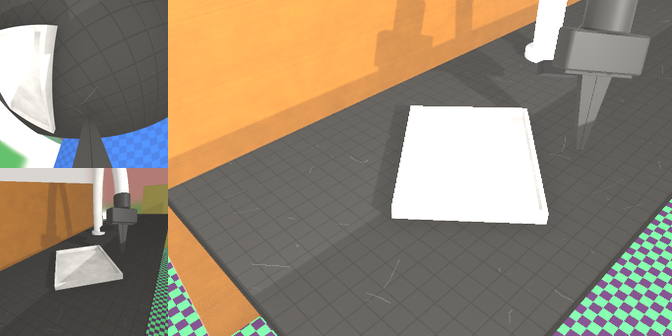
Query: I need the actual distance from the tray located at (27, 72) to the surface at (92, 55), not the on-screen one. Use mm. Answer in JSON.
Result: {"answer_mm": 107}
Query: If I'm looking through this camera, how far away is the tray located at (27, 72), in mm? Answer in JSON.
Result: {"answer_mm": 107}
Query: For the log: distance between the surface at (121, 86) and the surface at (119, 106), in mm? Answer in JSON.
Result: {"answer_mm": 40}
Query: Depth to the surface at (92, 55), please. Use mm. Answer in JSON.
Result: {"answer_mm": 80}
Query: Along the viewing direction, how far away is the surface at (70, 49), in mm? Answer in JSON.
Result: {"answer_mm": 81}
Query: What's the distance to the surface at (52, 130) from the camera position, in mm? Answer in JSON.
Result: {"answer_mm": 197}
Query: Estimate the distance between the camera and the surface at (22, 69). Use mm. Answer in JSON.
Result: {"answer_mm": 105}
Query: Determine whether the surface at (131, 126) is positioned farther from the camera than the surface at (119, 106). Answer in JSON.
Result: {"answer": true}
